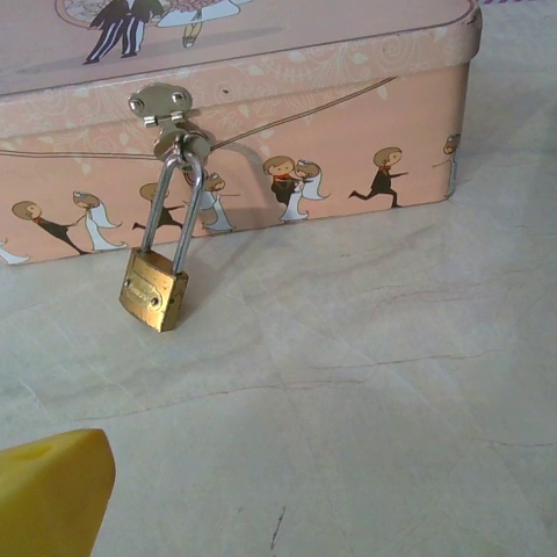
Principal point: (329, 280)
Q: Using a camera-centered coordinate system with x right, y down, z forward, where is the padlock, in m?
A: -0.073, 0.005, 0.188
